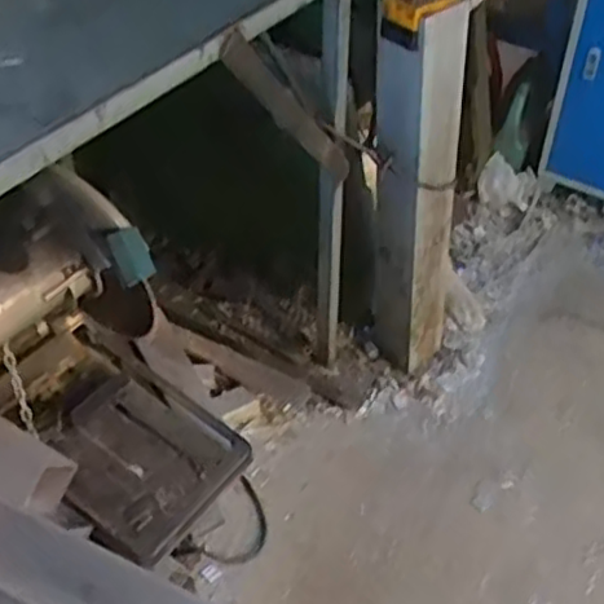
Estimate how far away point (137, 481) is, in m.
1.300
